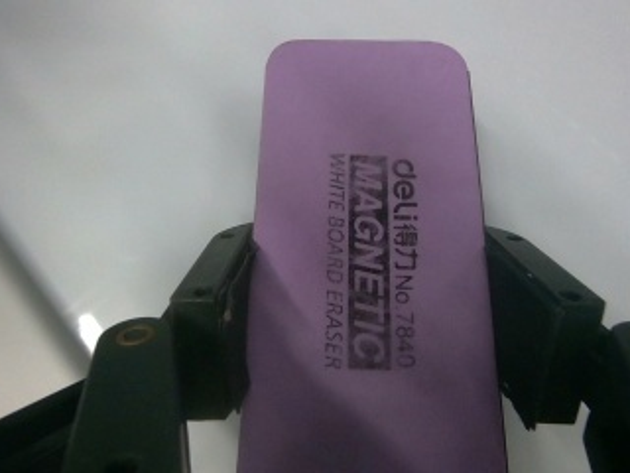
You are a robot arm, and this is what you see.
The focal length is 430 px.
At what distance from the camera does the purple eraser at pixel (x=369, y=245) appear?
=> About 0.081 metres.
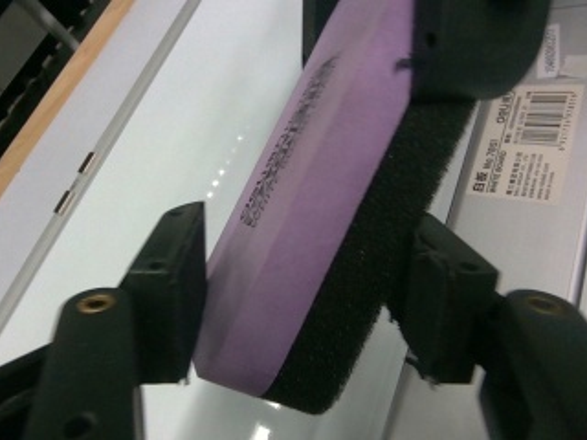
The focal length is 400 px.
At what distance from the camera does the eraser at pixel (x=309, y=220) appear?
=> About 0.089 metres.
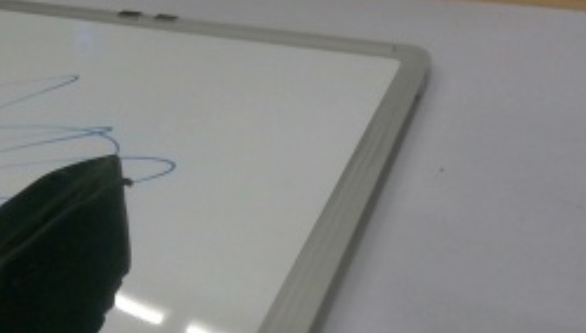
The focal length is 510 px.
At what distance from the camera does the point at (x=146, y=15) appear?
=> About 0.393 metres.
